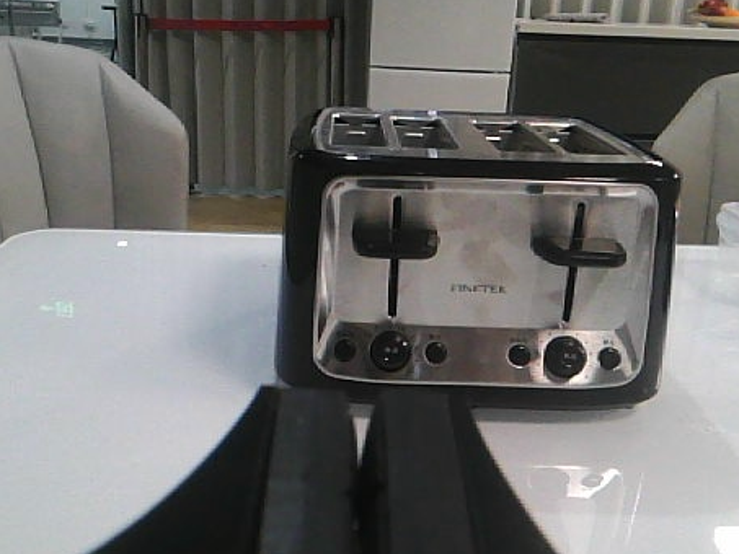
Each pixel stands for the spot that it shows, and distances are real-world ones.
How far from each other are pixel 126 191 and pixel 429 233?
1.248 m

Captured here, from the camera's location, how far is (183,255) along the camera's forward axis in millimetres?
855

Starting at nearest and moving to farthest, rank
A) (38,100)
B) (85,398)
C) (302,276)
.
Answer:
1. (302,276)
2. (85,398)
3. (38,100)

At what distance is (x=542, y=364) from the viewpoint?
0.529m

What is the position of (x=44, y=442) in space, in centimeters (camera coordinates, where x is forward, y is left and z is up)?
(49.2, 19.9, -10.1)

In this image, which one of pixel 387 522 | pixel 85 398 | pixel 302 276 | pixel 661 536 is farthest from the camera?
pixel 85 398

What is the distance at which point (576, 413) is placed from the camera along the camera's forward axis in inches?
22.02

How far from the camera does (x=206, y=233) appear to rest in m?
0.931

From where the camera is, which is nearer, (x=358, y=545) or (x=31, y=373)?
(x=358, y=545)

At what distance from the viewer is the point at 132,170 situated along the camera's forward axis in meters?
1.608

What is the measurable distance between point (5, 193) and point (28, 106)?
20.8cm

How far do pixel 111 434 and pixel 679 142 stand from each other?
1464 mm

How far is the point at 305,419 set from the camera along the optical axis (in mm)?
109

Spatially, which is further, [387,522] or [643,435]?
[643,435]

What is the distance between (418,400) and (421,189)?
0.385 meters

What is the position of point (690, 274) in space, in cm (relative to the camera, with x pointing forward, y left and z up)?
(86.4, -34.4, 0.3)

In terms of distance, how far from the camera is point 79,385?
0.565 m

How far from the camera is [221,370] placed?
1.950 ft

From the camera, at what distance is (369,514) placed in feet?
0.303

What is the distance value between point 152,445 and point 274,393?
40.5 centimetres

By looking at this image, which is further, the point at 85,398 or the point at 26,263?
the point at 26,263

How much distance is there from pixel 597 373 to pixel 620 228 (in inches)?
3.86

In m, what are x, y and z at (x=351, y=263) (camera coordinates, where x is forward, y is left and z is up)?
(0.508, 0.011, 0.009)
